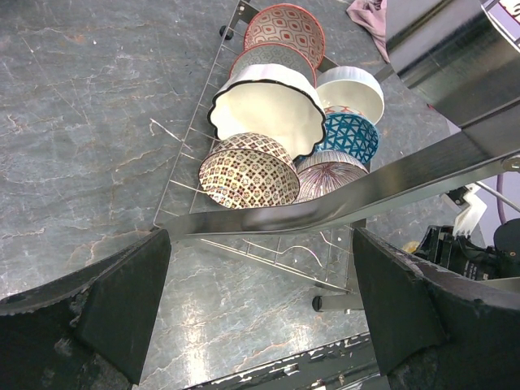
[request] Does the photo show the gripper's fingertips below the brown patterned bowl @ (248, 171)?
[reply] yes
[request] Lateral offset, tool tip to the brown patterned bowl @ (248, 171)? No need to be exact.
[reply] 16 mm left
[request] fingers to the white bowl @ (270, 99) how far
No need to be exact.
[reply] about 261 mm
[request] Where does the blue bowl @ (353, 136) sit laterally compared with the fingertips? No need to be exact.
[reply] 126 mm right
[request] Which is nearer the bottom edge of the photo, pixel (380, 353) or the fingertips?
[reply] pixel (380, 353)
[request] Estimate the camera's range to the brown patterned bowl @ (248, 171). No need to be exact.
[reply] about 390 mm
